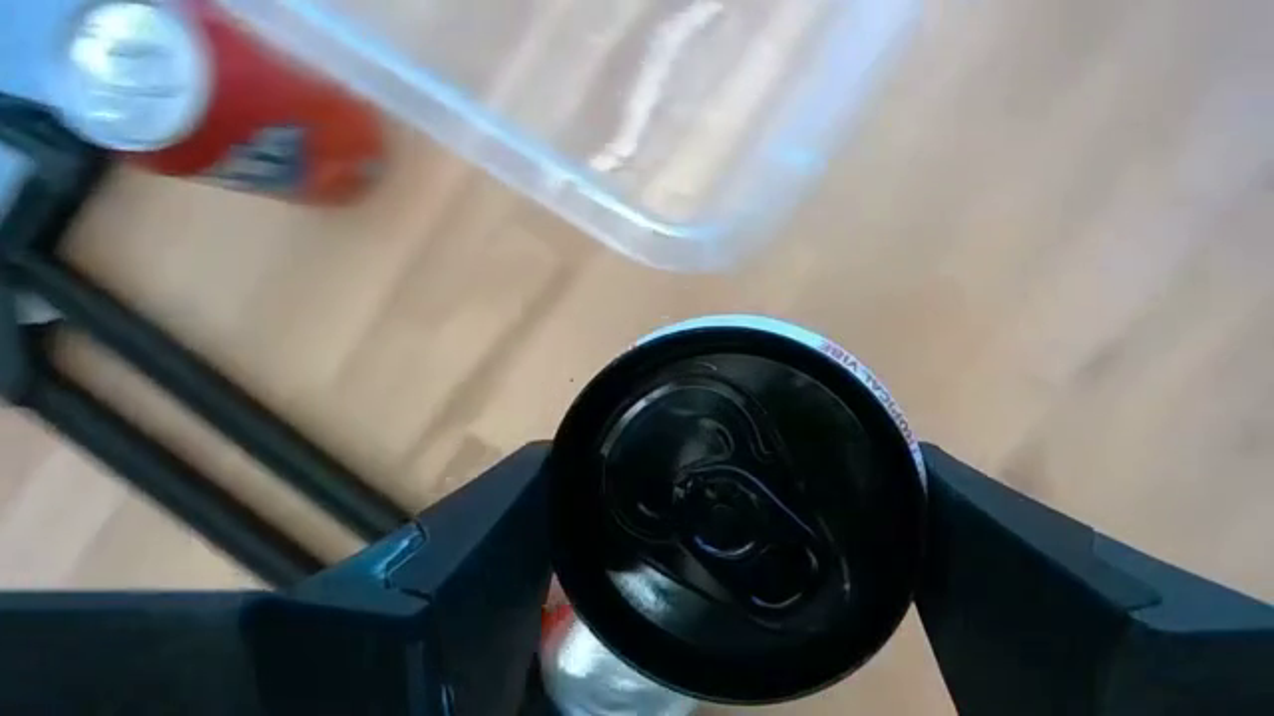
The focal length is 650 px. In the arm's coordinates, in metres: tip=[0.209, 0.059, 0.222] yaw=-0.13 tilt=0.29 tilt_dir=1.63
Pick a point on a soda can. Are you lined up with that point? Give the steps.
Soda can: pixel (735, 536)
Where the gripper would land: (702, 476)
Offset right in the image: about 0.005 m
Offset up in the image: about -0.005 m
Image right, in the arm's axes = (cos(yaw), sin(yaw)) = (cos(-0.13), sin(-0.13)) = (0.992, -0.130)
Image up, in the arm's axes = (-sin(yaw), cos(yaw)) = (0.130, 0.992)
Move = offset right * image right + offset up * image up = 0.005 * (0.992, -0.130) + (-0.005) * (0.130, 0.992) = (0.004, -0.006) m
New position = tip + move = (0.209, 0.059) + (0.004, -0.006) = (0.213, 0.053) m
Distance to move = sqrt(0.004^2 + (-0.006)^2) = 0.007 m
Lined up (within 0.02 m)? 0.007 < 0.02, so yes
